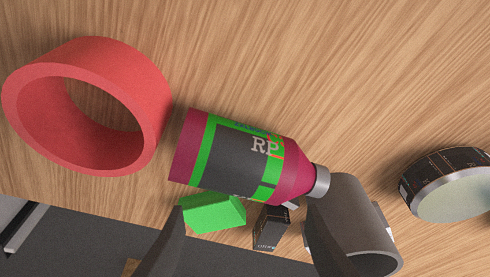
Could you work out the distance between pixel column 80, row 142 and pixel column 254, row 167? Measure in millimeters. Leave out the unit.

140

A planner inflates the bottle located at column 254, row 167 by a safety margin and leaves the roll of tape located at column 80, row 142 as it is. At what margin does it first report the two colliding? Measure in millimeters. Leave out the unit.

14

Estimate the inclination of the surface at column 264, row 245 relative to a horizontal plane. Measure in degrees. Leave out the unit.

0

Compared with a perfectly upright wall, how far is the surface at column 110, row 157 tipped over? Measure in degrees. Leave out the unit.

0

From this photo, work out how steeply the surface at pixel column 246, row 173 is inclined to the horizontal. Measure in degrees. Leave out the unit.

28

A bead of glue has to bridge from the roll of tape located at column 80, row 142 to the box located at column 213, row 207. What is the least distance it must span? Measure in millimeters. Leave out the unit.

91

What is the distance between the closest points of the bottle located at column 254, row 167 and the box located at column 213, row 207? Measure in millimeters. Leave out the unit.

39

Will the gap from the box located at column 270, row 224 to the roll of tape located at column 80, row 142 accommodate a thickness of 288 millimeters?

No

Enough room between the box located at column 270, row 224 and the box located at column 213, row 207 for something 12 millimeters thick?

Yes

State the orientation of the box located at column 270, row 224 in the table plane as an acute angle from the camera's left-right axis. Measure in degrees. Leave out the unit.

77

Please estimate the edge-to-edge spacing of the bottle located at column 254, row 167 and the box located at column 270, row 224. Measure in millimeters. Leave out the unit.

55

